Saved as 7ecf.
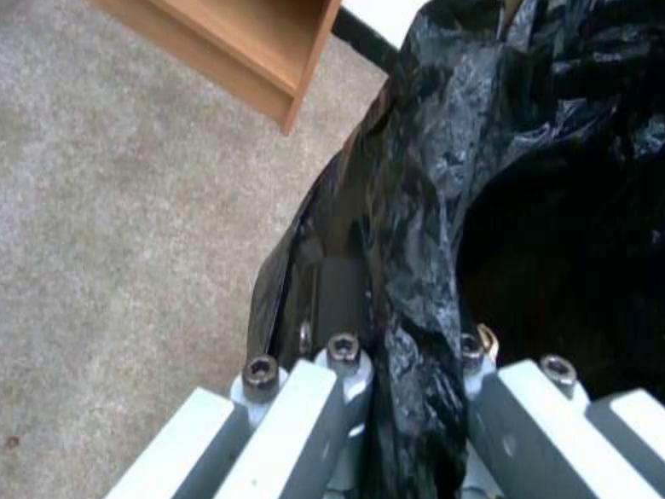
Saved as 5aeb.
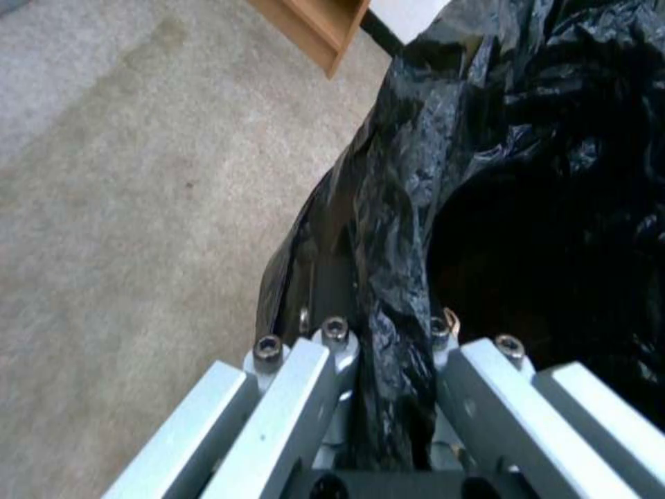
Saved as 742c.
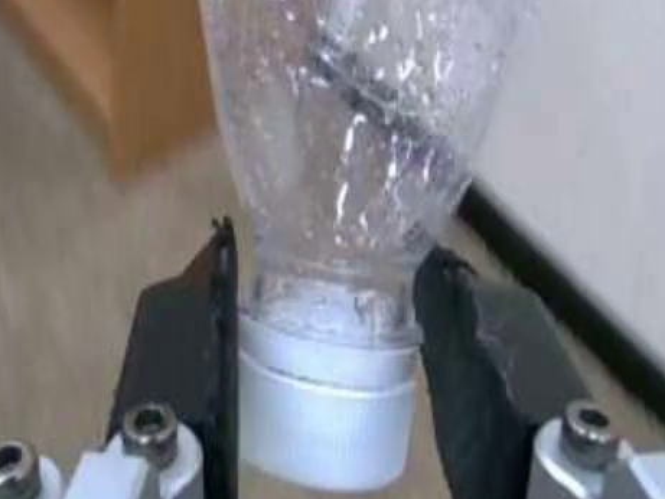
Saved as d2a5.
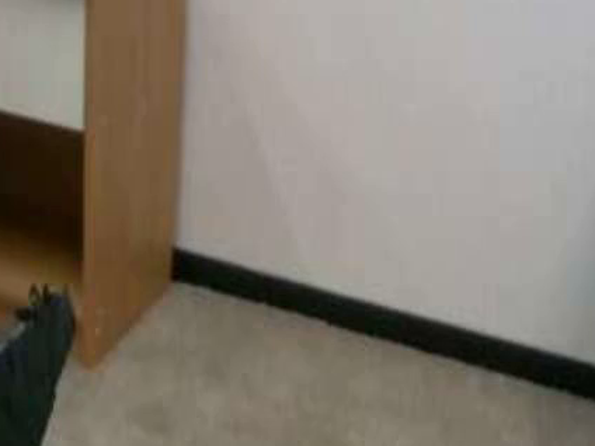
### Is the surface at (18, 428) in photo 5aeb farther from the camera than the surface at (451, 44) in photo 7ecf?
Yes

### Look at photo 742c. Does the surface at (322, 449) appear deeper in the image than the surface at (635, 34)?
No

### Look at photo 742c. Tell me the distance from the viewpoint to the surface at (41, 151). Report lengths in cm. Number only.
77.4

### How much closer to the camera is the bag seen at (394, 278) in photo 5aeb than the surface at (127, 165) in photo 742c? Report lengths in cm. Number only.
66.7

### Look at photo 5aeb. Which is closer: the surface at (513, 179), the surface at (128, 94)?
surface at (513, 179)

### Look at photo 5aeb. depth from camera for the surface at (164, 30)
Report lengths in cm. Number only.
60.4

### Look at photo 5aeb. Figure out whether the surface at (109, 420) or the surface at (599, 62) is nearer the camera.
surface at (599, 62)

